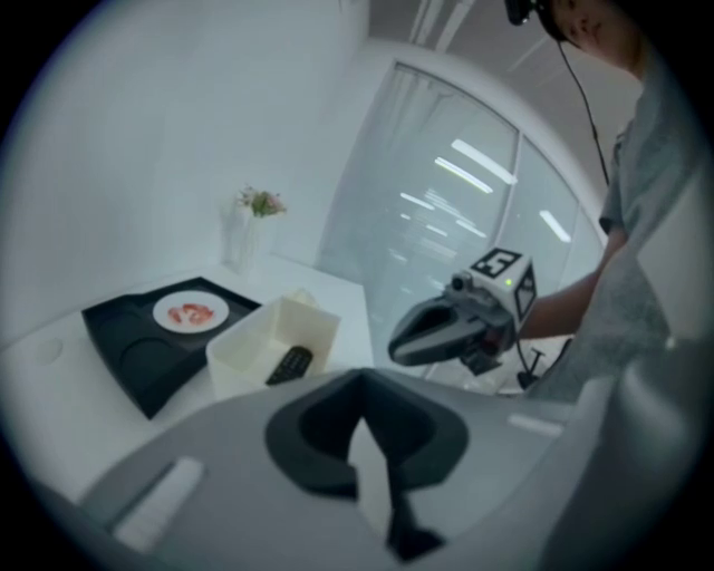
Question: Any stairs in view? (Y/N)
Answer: N

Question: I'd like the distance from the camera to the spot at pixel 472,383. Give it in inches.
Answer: I'd say 52.8 in.

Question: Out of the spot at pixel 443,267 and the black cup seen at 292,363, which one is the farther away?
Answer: I can't see the black cup here.

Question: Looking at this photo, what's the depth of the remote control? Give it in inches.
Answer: Its depth is about 9.8 in.

